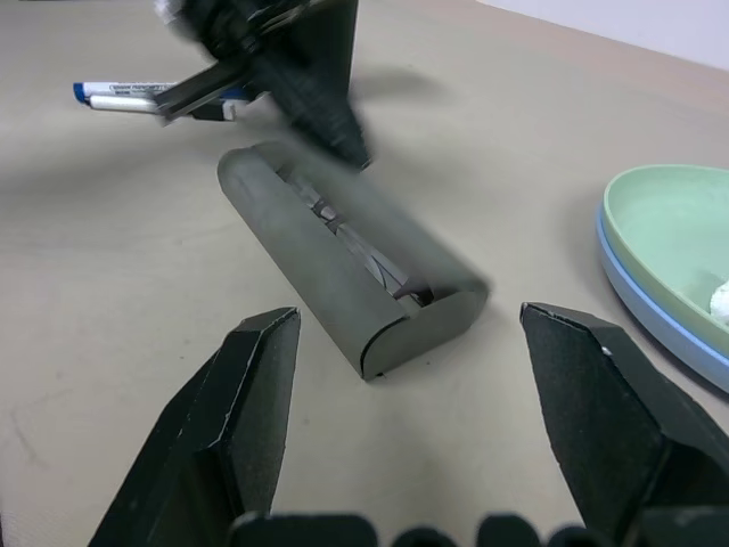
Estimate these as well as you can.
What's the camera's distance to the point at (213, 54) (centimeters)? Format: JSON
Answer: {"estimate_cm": 21.4}
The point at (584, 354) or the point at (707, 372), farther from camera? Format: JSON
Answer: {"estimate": "point at (707, 372)"}
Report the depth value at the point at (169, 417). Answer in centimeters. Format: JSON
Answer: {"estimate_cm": 6.6}
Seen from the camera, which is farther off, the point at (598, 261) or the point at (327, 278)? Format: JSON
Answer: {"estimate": "point at (598, 261)"}
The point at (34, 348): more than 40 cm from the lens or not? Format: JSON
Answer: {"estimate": false}
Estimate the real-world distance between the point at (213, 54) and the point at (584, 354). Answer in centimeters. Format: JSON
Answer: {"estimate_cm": 21.2}
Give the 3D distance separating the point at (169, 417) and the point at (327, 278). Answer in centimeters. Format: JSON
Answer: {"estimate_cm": 10.8}
